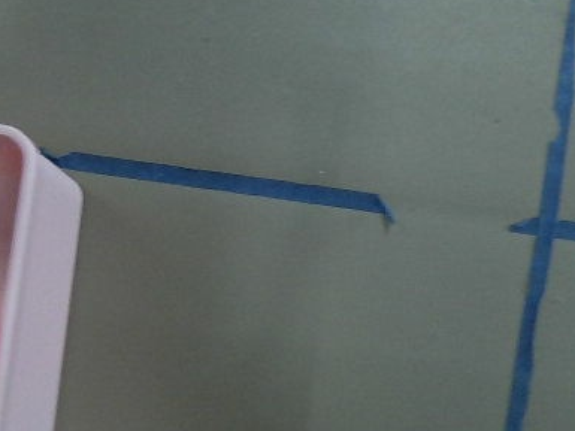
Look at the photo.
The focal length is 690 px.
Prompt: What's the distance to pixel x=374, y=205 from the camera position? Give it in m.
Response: 0.377

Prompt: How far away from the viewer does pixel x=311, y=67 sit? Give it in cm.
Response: 38.1

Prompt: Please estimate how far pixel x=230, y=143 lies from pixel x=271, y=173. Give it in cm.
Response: 2.8

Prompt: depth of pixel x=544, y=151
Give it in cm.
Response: 38.0

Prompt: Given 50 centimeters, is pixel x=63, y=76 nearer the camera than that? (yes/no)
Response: yes

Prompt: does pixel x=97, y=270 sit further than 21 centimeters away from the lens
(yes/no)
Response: yes

